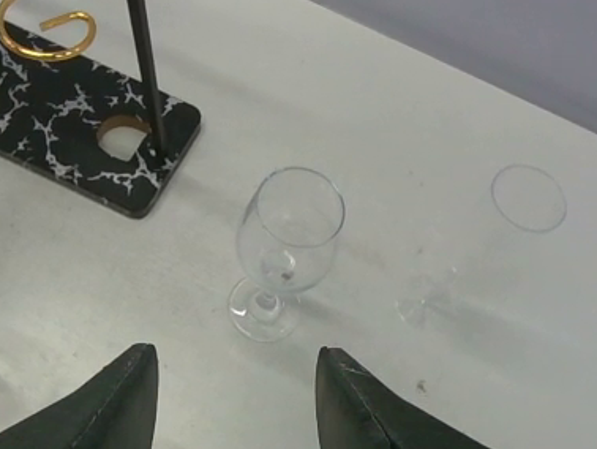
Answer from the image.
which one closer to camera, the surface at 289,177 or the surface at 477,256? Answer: The surface at 289,177
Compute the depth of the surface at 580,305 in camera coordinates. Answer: 0.651 meters
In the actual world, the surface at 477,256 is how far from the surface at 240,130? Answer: 0.281 meters
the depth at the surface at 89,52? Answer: 0.685 meters
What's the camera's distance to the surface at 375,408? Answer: 0.099 meters
